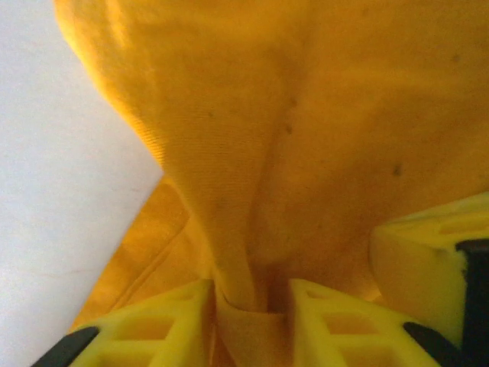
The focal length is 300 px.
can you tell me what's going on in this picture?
a close-up from a gripper camera shows a big piece of orange-yellow fabric on a pale surface. the cloth is bunched into a fold between two yellow fingers at the bottom, and it has some small dark spots on it.
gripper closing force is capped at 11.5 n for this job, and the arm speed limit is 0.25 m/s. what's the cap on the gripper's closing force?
the closing force is capped at 11.5 n.
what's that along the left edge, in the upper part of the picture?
a plain whitish surface
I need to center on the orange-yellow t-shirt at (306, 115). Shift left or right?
right
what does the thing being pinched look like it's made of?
it looks like soft knitted fabric.
